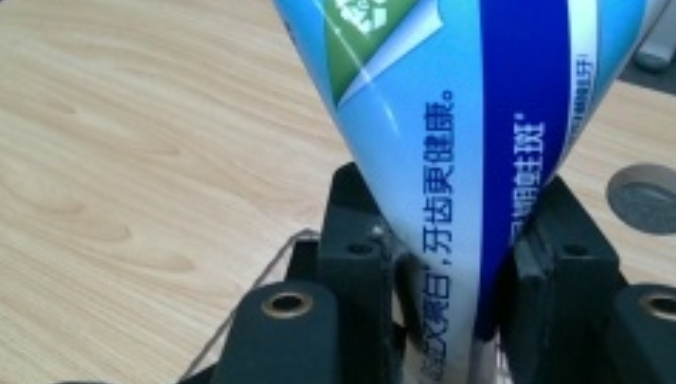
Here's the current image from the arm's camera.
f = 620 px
> If I'm looking through this camera, how far away is pixel (311, 109)? Reply in plain English.
Relative to the camera, pixel (311, 109) sits at a depth of 41.3 cm.
> As seen in the photo, which lies farther from the camera: pixel (481, 226) or pixel (129, 211)? Reply in plain English.
Between pixel (481, 226) and pixel (129, 211), the object deeper in the scene is pixel (129, 211).
> Please tell me the depth of pixel (524, 263) as seen from the camera. Reply in plain English.
The camera depth at pixel (524, 263) is 7.7 cm.
> Seen from the camera, which is farther off, pixel (430, 228) or pixel (75, 246)? Reply in plain English.
Comparing how far pixel (430, 228) and pixel (75, 246) are from the camera, the farther is pixel (75, 246).
> What's the camera depth reading for pixel (498, 35)? Reply in plain English.
Seen from the camera, pixel (498, 35) lies at a depth of 7.0 cm.
> What's the as-the-crow-flies distance from pixel (129, 211) to pixel (481, 226)? Reply in plain English.
Straight-line distance, pixel (129, 211) to pixel (481, 226): 33.5 cm.
